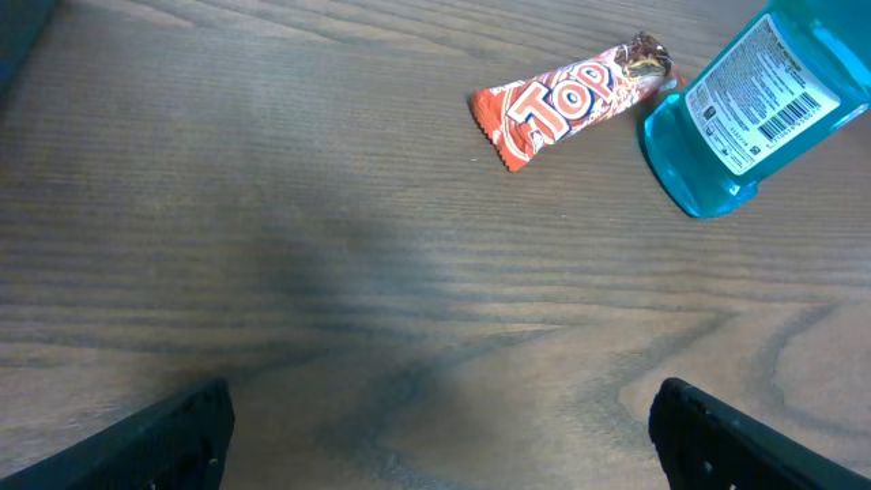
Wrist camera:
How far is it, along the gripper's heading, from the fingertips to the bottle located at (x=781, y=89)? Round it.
6 in.
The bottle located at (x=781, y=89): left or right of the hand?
Right.
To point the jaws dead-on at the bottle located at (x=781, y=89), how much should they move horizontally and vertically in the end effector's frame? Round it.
Right 6 in, then up 2 in.
